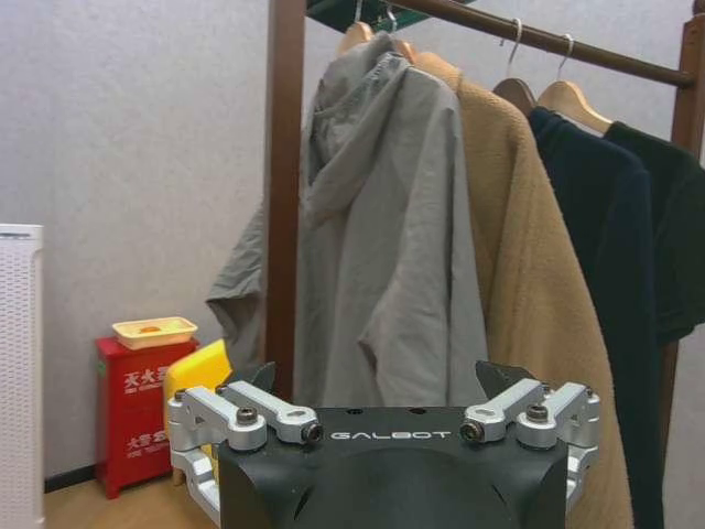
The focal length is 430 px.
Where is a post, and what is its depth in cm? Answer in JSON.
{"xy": [282, 241], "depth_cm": 50.4}
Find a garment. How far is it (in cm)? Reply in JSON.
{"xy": [600, 181], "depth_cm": 44.0}
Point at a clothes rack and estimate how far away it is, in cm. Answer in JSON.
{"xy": [278, 154], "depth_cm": 49.7}
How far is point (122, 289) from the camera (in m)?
1.799
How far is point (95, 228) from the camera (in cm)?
171.4
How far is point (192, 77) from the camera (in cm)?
191.1
